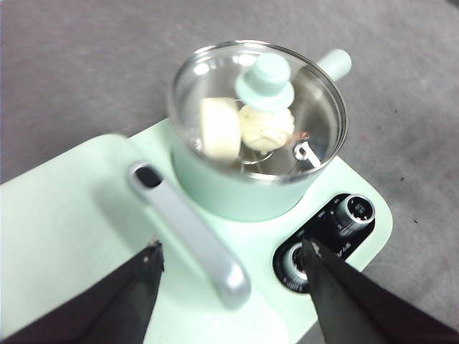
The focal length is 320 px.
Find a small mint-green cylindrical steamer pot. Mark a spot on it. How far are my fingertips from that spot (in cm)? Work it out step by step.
Where the fingertips would meet: pixel (237, 250), depth ≈ 12.3 cm
Small mint-green cylindrical steamer pot: pixel (257, 186), depth ≈ 25.9 cm
Forward = object depth − fingertip depth = 25.9 − 12.3 = 13.6 cm
Right of the fingertips ≈ 1.7 cm
Down from the fingertips ≈ -1.8 cm
Total distance = √(forward² + right² + down²) = √(13.6² + 1.7² + (-1.8)²) = 13.8 cm
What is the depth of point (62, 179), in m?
0.282
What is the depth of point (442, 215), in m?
0.432
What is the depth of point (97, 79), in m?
0.462
